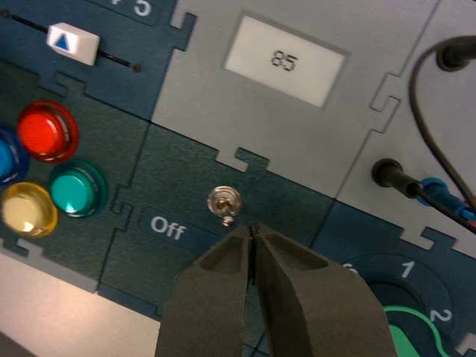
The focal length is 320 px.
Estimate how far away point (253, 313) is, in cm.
17.6
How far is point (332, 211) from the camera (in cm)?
15.7
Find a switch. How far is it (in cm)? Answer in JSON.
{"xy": [224, 201], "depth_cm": 16.1}
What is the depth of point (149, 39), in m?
0.149
